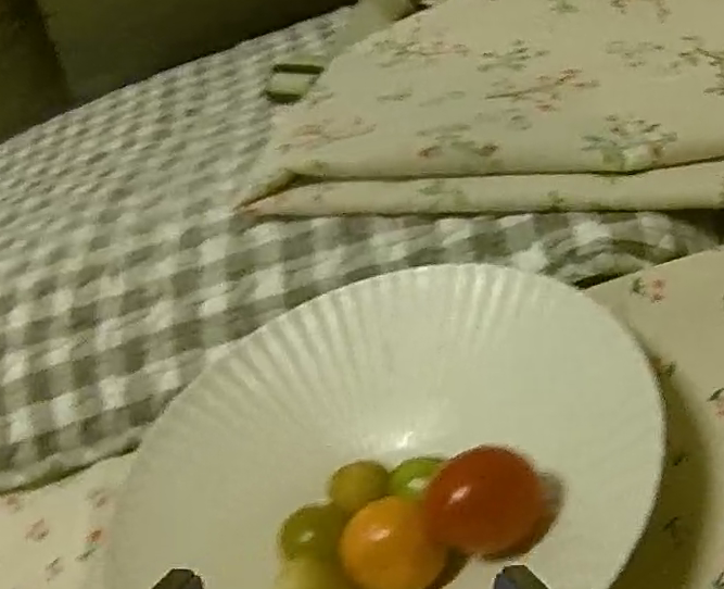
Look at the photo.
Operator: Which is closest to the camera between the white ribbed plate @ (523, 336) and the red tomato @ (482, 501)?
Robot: the red tomato
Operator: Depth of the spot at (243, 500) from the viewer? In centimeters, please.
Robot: around 32.0 cm
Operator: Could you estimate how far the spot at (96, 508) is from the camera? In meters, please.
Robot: around 0.367 m
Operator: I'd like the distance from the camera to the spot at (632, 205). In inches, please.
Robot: around 13.6 in
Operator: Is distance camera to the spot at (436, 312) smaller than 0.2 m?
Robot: nope
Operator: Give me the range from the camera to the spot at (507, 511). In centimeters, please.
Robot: around 24.0 cm
